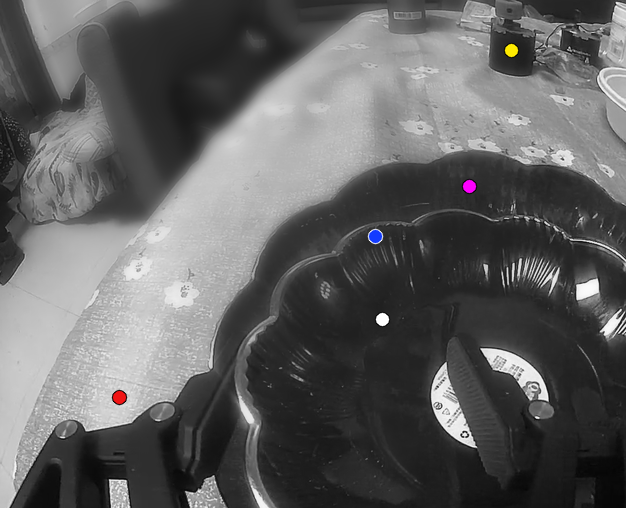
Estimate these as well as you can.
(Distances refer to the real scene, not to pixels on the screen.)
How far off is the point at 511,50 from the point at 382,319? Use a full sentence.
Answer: A string stretched from the point at 382,319 to the point at 511,50 would measure 37.2 cm.
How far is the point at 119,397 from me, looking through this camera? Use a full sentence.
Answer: The range from the camera to the point at 119,397 is 15.2 cm.
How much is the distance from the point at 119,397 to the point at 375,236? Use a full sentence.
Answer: The vector from the point at 119,397 to the point at 375,236 has a length of 15.0 cm.
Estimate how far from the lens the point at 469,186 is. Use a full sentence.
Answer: The depth of the point at 469,186 is 15.8 cm.
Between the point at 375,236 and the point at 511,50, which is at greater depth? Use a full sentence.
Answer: Of the pair the point at 375,236 and the point at 511,50, the one farther out is the point at 511,50.
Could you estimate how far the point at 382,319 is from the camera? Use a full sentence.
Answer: The camera sees the point at 382,319 at a depth of 14.8 cm.
